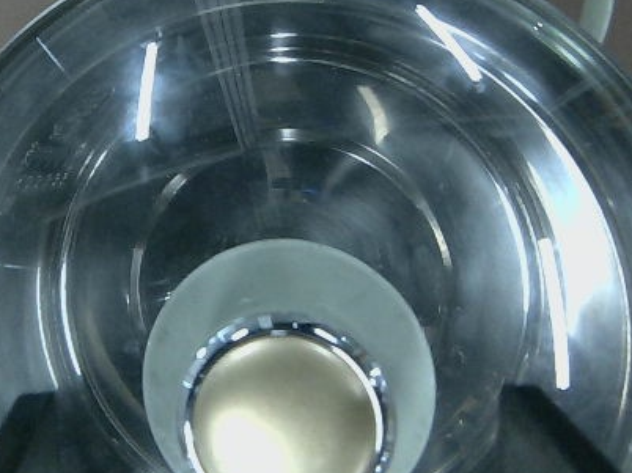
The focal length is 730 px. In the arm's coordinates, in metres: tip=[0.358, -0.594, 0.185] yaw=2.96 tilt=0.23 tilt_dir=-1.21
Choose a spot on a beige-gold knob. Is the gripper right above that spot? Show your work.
Beige-gold knob: at (286, 417)
Going straight down, the gripper lands at: (272, 404)
Offset right in the image ≈ 0.004 m
Offset up in the image ≈ 0.001 m
Image right, in the arm's axes = (cos(yaw), sin(yaw)) = (cos(2.96), sin(2.96)) = (-0.984, 0.181)
Image up, in the arm's axes = (-sin(yaw), cos(yaw)) = (-0.181, -0.984)
Move = offset right × image right + offset up × image up = 0.004 × (-0.984, 0.181) + 0.001 × (-0.181, -0.984) = (-0.004, 0.000) m
Goal = tip + move = (0.358, -0.594) + (-0.004, 0.000) = (0.354, -0.594) m
Distance to move = √((-0.004)² + 0.000²) = 0.004 m
Lined up (within 0.02 m)? 0.004 < 0.02, so yes
